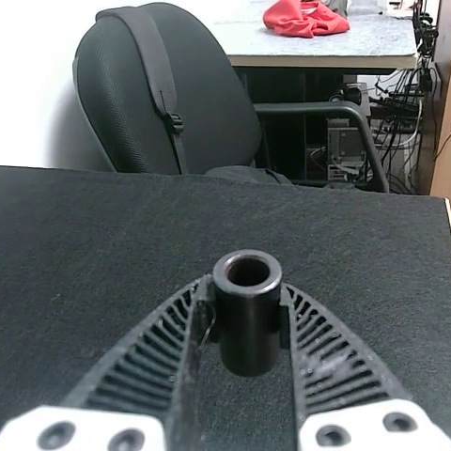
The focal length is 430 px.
Please work out how wide the black sleeve is. Reply in plain English.
Something like 1.8 centimeters.
Guess the length of the black sleeve. Reply in plain English.
around 4.0 centimeters
Which is nearest the camera out of the chair and the black sleeve? Reply in plain English.
The black sleeve is nearer.
Can you estimate how far the black sleeve at (247, 315) is from the chair at (163, 90)? Reply in plain English.
I get 72.1 centimeters.
